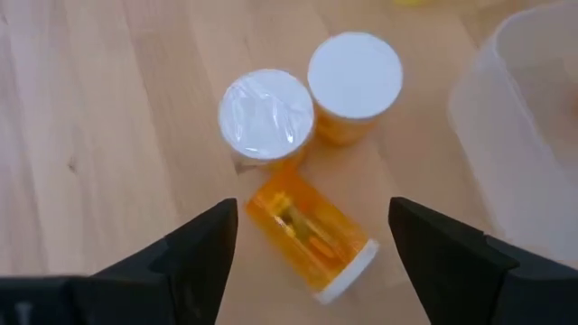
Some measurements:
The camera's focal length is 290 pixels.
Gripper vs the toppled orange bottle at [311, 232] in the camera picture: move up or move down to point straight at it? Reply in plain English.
Go down.
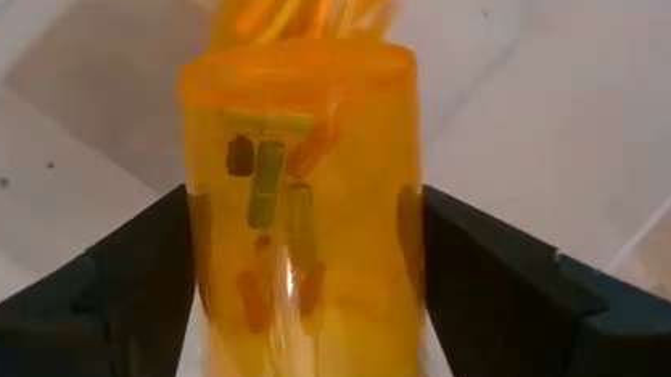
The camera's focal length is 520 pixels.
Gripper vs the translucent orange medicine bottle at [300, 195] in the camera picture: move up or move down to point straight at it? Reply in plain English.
Go up.
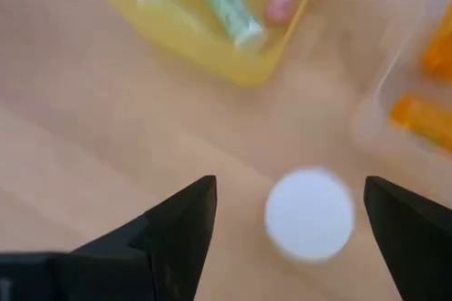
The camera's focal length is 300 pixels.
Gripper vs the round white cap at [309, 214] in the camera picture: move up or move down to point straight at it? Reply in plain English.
Go down.
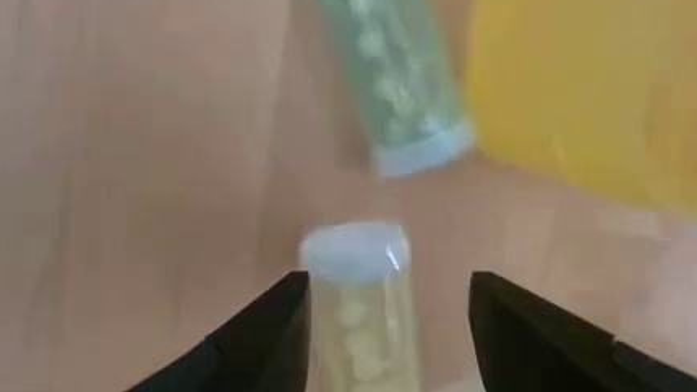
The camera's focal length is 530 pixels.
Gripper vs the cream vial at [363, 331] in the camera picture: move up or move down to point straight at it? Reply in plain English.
Go down.
